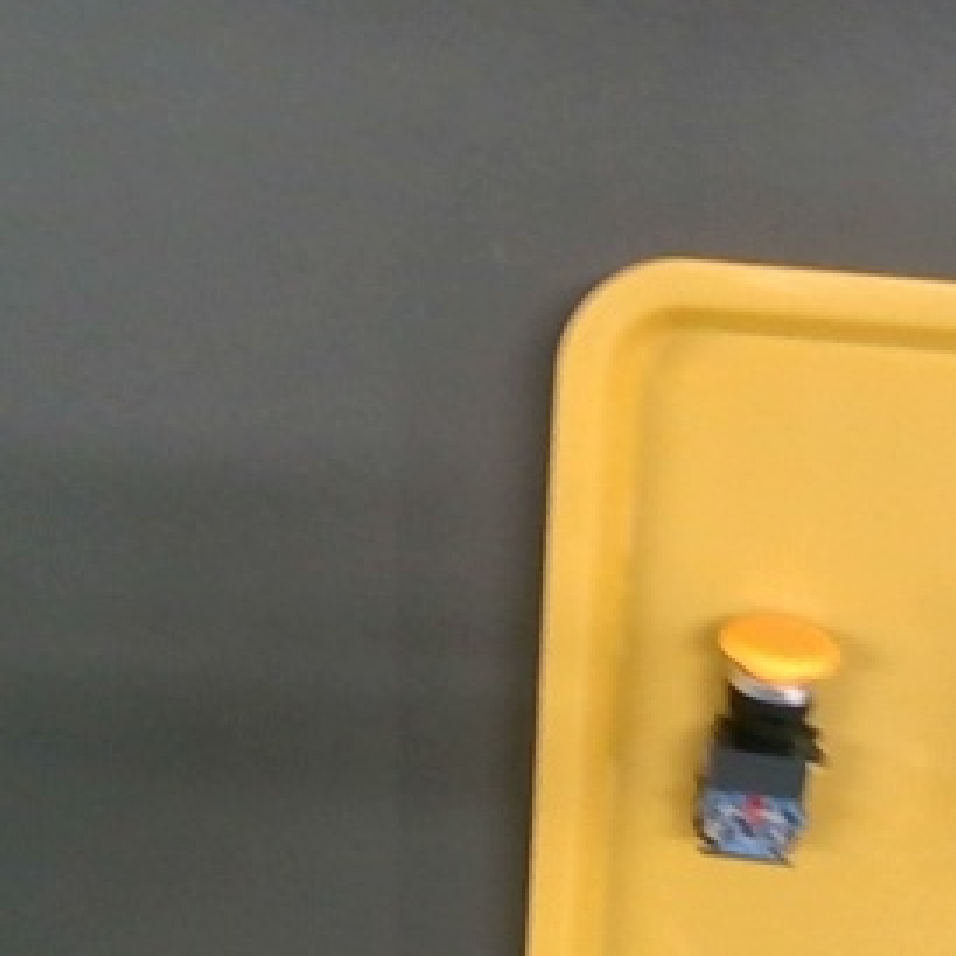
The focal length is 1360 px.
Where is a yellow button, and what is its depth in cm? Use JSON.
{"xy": [779, 649], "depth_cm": 44.7}
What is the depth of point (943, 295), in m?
0.410
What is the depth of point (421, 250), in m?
0.437
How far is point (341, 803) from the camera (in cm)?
49.2
